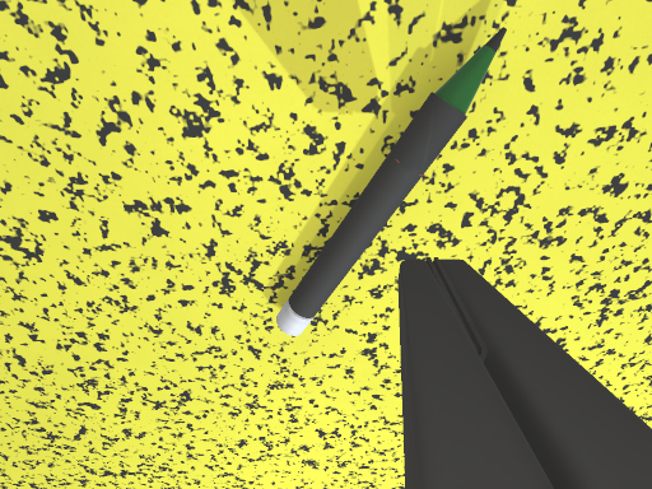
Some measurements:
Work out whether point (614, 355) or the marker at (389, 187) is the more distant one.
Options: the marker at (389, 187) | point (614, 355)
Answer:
point (614, 355)
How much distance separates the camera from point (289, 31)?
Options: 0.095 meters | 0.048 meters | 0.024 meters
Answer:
0.095 meters
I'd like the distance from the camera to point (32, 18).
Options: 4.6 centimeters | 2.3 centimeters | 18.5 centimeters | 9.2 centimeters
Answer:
9.2 centimeters
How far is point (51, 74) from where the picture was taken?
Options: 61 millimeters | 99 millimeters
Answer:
99 millimeters
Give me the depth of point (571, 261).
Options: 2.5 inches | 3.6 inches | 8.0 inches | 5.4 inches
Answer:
5.4 inches
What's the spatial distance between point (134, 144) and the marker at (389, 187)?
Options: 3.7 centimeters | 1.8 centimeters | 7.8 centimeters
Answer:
7.8 centimeters
